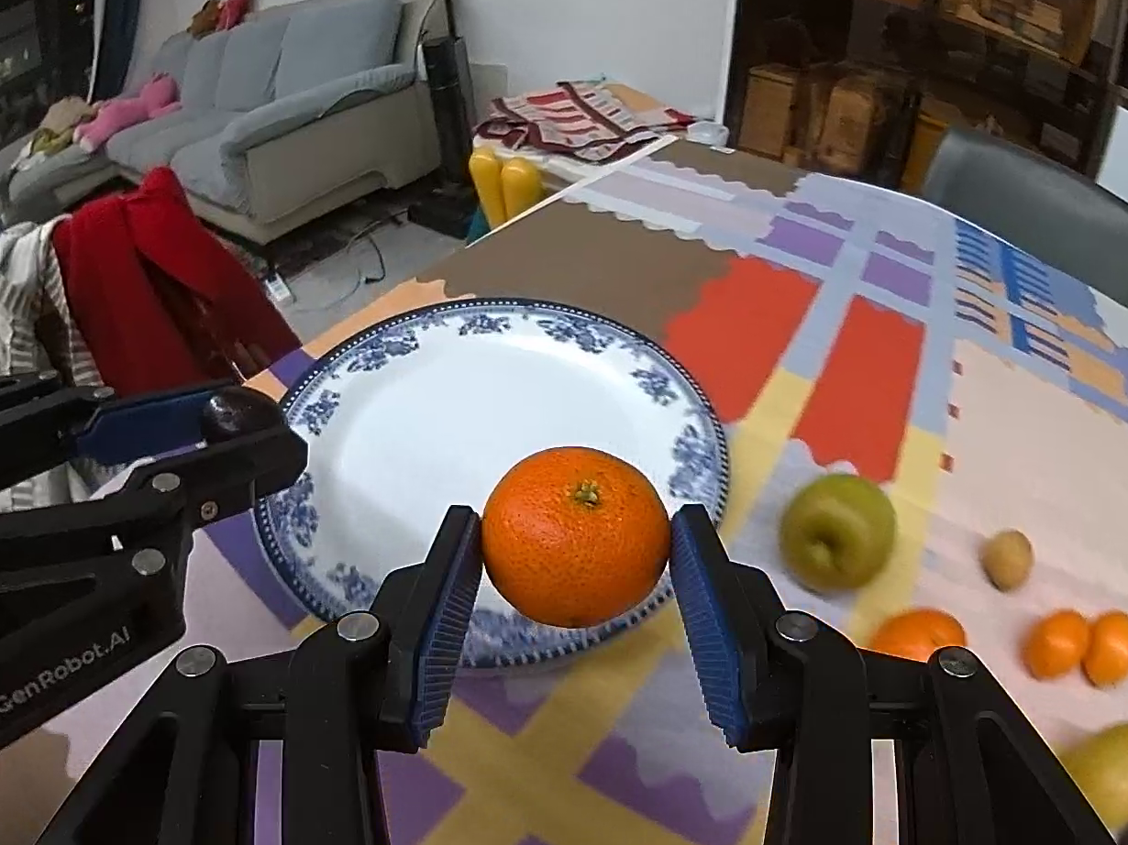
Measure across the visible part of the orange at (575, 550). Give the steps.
Physical span ≈ 3.7 cm
Opposite edges: (575, 447), (575, 628)
Span in the image = 628 − 447 = 181 px
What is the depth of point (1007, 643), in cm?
17.4
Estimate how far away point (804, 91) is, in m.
1.13
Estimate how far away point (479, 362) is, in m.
0.30
